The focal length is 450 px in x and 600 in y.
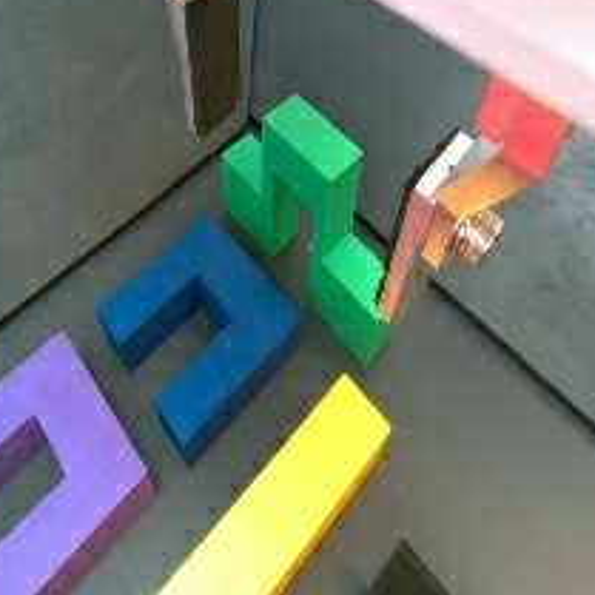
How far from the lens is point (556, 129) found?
0.308 feet

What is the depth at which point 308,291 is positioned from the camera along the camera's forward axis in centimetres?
33.9

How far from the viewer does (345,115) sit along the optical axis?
15.23 inches

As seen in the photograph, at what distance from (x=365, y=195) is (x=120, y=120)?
8.19 inches

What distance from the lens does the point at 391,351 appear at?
330 mm

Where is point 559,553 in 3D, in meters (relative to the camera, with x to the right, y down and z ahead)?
(0.154, 0.114, 0.275)

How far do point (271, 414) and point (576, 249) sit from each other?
221 millimetres

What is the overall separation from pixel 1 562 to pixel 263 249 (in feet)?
0.77

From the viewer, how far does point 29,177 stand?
12.45 inches

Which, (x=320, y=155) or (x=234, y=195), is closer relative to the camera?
(x=320, y=155)

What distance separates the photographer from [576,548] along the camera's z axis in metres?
0.28

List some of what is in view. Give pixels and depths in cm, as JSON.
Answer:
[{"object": "green block", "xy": [334, 206], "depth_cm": 28.1}, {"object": "blue U-shaped block", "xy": [243, 340], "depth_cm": 29.0}]

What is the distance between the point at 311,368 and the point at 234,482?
0.262ft

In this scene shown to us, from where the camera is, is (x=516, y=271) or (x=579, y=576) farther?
(x=516, y=271)

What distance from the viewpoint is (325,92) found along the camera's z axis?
39.5 centimetres

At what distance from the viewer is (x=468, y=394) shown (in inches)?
12.51

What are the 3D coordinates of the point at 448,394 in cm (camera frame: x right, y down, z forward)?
(10.4, 5.0, 31.7)

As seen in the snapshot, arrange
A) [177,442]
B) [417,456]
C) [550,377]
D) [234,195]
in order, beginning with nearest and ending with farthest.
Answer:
1. [177,442]
2. [417,456]
3. [550,377]
4. [234,195]
